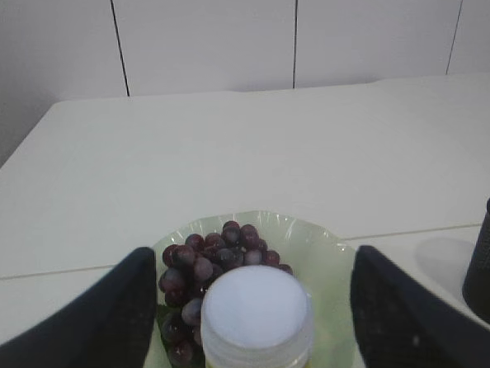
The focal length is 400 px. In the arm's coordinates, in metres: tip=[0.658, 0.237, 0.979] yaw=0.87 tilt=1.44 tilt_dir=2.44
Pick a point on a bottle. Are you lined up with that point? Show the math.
Bottle: pixel (257, 316)
Where the gripper would land if it went straight down: (252, 336)
Offset right in the image ≈ 0.003 m
Offset up in the image ≈ 0.008 m
Image right, in the arm's axes = (cos(yaw), sin(yaw)) = (cos(0.87), sin(0.87)) = (0.645, 0.764)
Image up, in the arm's axes = (-sin(yaw), cos(yaw)) = (-0.764, 0.645)
Move = offset right × image right + offset up × image up = 0.003 × (0.645, 0.764) + 0.008 × (-0.764, 0.645) = (-0.004, 0.007) m
New position = tip + move = (0.658, 0.237) + (-0.004, 0.007) = (0.654, 0.244) m
Length of the move = √((-0.004)² + 0.007²) = 0.008 m
Lined up (within 0.02 m)? 0.008 < 0.02, so yes
